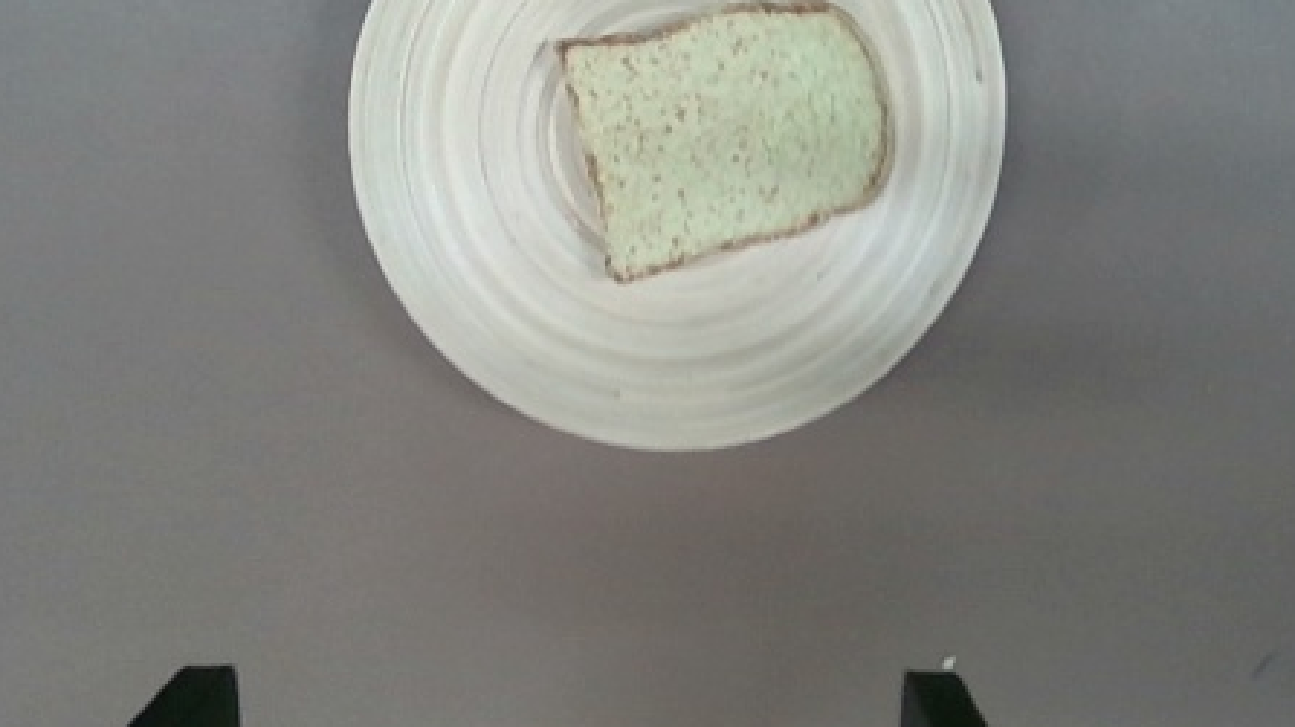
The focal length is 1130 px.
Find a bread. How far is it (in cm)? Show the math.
Pixel: (725, 137)
Endpoints: (585, 165), (883, 93)
Size in pixels = √((883 - 585)² + (165 - 93)²) = 307 px
Physical size ≈ 14.2 cm
Depth = focal length · physical size / size in pixels = 1130 · 14.2 / 307 = 52.3 cm
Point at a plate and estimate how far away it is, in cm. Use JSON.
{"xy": [488, 186], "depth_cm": 53.9}
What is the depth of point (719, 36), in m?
0.514
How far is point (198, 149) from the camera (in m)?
0.547
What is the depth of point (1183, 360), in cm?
59.8
